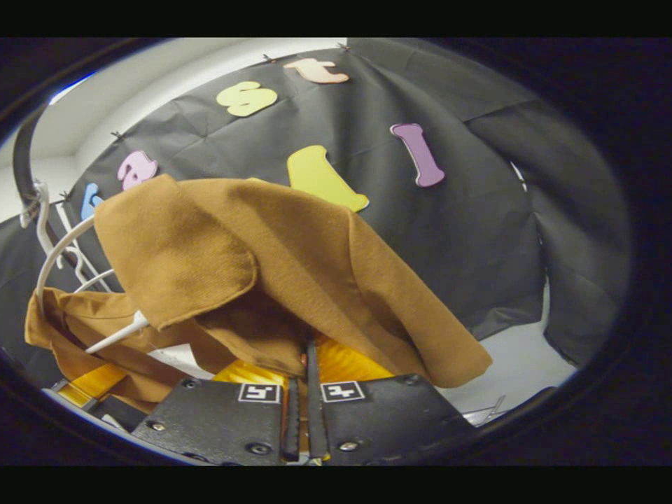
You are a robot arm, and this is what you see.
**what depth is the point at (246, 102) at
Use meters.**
0.636 meters.

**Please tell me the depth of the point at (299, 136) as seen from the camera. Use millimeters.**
681 millimeters.

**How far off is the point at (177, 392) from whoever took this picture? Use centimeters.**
5.5 centimeters.

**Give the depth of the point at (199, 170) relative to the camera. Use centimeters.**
75.2 centimeters.

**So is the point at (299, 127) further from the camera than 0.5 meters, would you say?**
Yes.

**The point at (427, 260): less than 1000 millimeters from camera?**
Yes.

